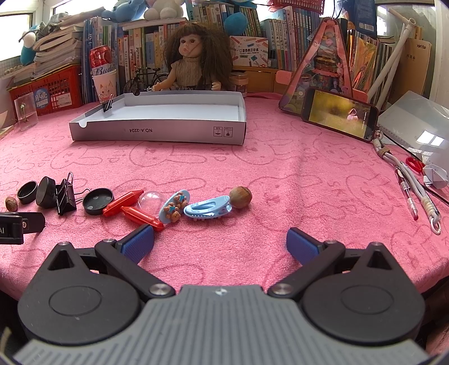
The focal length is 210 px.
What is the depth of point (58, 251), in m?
0.066
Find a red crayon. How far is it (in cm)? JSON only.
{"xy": [130, 198], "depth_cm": 18.0}
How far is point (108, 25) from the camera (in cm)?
46.0
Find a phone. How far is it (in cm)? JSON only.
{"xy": [346, 116], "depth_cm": 36.8}
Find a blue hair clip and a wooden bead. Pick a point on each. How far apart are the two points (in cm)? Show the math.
Blue hair clip: at (217, 207), depth: about 17.0 cm
Wooden bead: at (240, 195), depth: about 18.0 cm
Offset across the image: about 2.2 cm
Depth offset = 18.0 - 17.0 = 1.0 cm
Distance = sqrt(offset across the image^2 + depth offset^2) = sqrt(2.2^2 + 1.0^2) = 2.4 cm
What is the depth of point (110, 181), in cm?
21.2
